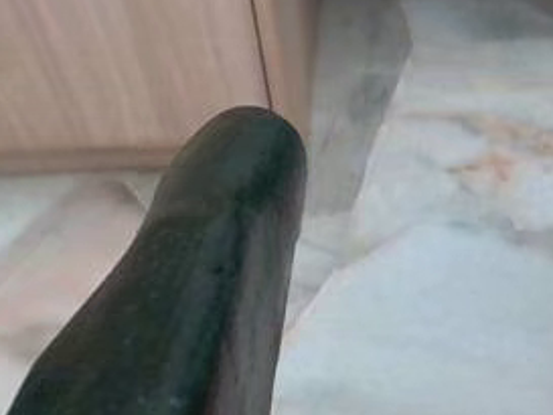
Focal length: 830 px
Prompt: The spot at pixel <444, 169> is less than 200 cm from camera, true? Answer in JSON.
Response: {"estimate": true}

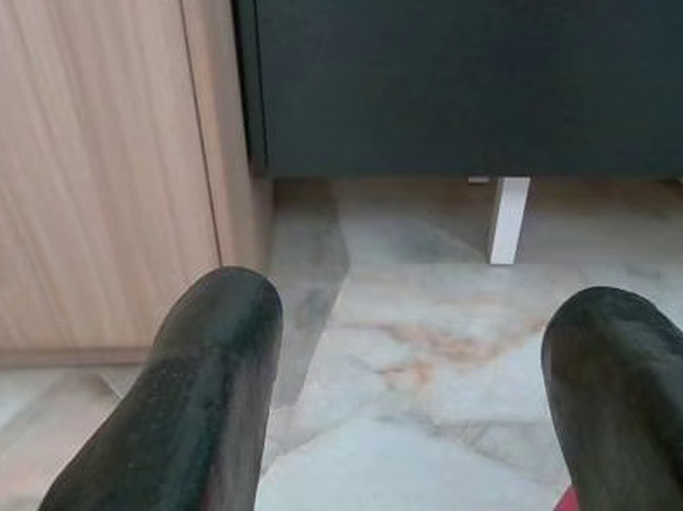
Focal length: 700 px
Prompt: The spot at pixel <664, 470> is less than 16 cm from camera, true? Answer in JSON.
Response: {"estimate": true}

